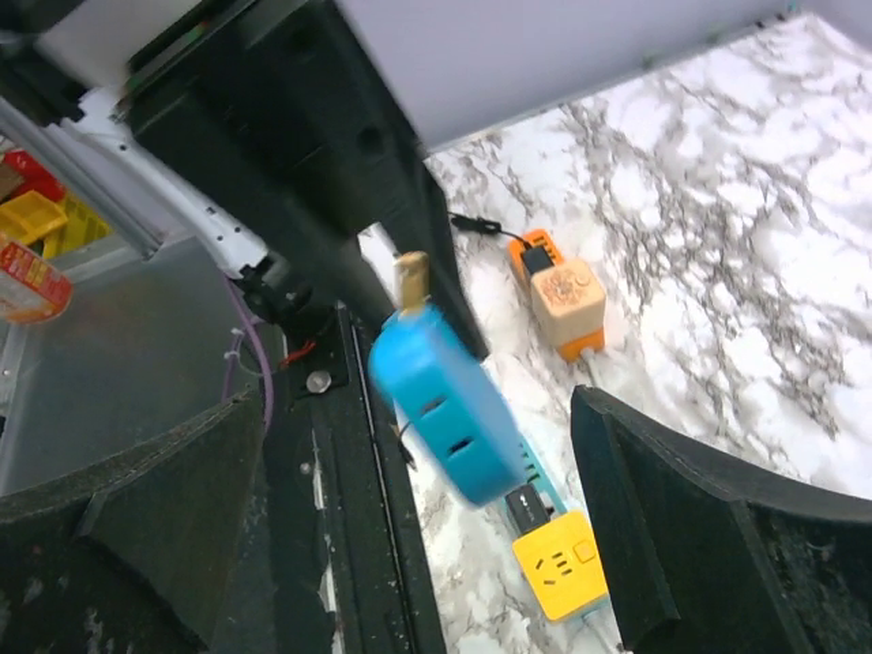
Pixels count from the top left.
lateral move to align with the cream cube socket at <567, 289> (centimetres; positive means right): 12.6
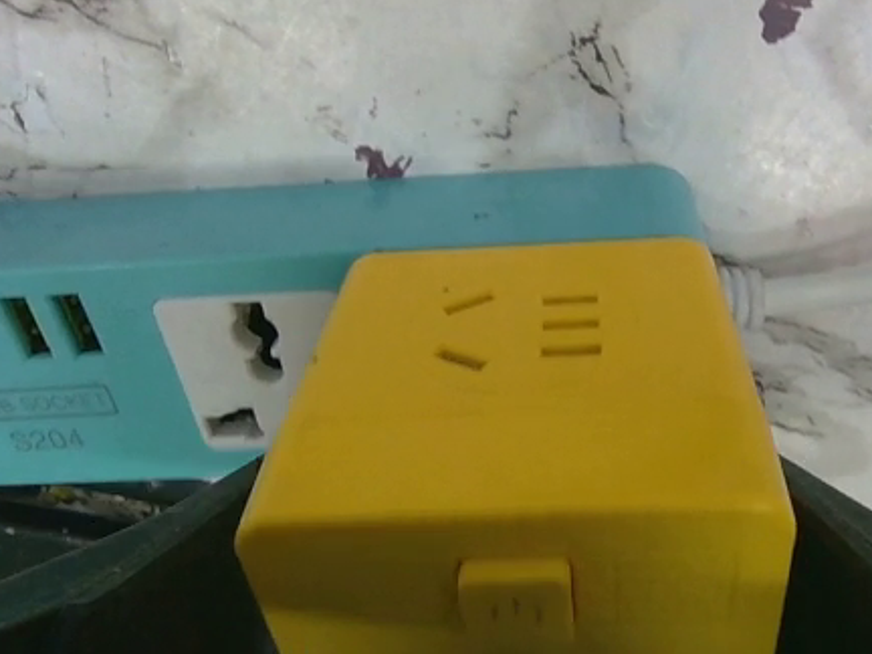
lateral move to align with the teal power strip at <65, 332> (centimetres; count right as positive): -8.2
